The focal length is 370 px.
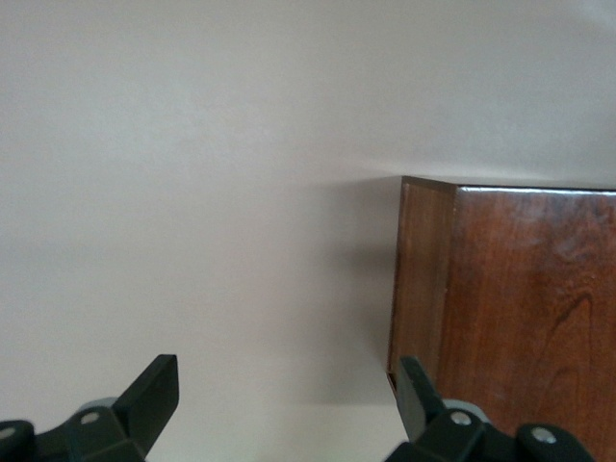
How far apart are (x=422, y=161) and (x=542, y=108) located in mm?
202

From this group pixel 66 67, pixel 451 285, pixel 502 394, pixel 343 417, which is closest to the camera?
pixel 451 285

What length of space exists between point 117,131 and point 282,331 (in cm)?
41.3

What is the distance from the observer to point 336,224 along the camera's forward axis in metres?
0.604

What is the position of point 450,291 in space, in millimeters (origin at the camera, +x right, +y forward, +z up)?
(152, 403, -61)

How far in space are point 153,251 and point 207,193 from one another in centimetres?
13.2

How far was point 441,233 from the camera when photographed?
42.2 cm

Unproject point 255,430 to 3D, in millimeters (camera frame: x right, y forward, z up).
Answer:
(-101, 675, -356)

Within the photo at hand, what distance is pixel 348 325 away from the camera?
25.14 inches

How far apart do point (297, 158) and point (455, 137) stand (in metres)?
0.249

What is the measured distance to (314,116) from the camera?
1.870ft

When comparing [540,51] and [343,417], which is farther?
[343,417]

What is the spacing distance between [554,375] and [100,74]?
2.389ft

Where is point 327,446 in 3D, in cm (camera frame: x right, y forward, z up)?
(3.1, 68.5, -39.0)

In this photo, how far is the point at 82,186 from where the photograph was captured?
0.582 m

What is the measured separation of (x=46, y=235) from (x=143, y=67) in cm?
31.0

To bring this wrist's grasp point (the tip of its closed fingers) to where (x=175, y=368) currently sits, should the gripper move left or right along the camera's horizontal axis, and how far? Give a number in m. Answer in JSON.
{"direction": "left", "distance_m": 0.049}

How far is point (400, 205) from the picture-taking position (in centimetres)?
59.5

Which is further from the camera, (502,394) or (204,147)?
(204,147)

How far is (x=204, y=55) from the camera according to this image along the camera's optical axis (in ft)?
1.800

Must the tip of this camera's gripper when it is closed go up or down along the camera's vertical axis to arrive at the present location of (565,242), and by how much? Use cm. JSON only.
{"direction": "up", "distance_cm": 5.5}

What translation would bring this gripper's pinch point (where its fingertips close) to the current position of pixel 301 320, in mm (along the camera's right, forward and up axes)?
(-6, 471, -84)

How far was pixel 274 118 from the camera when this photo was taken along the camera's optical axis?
569 mm

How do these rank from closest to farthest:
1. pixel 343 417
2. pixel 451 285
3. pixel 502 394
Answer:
1. pixel 451 285
2. pixel 502 394
3. pixel 343 417

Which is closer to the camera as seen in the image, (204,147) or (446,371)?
(446,371)

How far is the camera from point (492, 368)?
422 mm

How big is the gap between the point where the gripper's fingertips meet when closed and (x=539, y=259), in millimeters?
349
